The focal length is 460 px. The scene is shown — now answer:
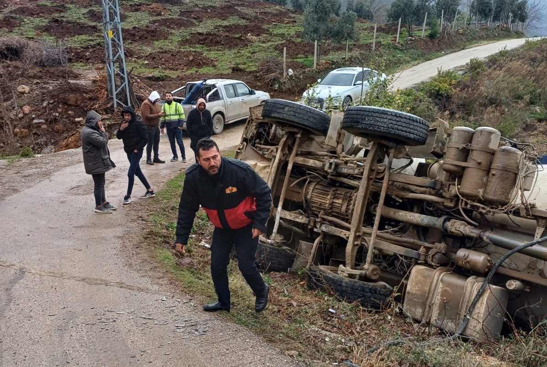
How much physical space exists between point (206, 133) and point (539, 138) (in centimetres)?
1003

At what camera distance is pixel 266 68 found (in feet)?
74.3

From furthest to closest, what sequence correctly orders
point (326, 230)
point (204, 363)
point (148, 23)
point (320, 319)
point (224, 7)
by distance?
1. point (224, 7)
2. point (148, 23)
3. point (326, 230)
4. point (320, 319)
5. point (204, 363)

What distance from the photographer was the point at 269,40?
103 ft

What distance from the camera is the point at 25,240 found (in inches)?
247

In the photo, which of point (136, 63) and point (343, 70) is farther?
point (136, 63)

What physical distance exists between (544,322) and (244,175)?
320 cm

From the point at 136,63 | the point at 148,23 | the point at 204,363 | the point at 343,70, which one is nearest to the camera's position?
the point at 204,363

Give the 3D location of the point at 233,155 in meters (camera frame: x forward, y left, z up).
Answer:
(12.18, 1.06, 0.74)

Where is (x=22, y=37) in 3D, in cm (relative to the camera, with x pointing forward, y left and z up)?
(2839, 1557, 908)

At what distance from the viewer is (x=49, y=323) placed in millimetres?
4227

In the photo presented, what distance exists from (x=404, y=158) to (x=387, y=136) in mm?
948

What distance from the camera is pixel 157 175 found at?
397 inches

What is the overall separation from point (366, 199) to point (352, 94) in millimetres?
10351

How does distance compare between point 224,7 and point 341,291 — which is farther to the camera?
point 224,7

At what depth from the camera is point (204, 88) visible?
14.3m

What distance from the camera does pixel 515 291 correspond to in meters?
4.90

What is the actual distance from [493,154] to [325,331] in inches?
106

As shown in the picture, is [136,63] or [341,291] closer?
[341,291]

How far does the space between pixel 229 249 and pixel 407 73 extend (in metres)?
20.5

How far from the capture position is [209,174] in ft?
13.3

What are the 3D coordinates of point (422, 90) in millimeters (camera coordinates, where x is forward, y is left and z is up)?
(16828, -5492, 3437)

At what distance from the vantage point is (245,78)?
22703mm
